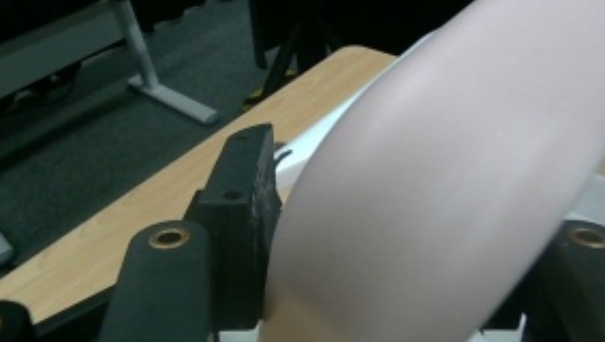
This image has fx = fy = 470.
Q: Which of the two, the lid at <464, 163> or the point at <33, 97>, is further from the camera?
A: the point at <33, 97>
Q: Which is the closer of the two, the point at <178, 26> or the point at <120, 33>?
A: the point at <120, 33>
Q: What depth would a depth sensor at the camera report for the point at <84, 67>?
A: roughly 2.16 metres
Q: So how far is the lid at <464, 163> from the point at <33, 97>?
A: roughly 2.24 metres
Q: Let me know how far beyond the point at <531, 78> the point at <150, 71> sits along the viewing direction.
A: roughly 1.77 metres
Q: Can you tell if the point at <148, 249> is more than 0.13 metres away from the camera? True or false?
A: false
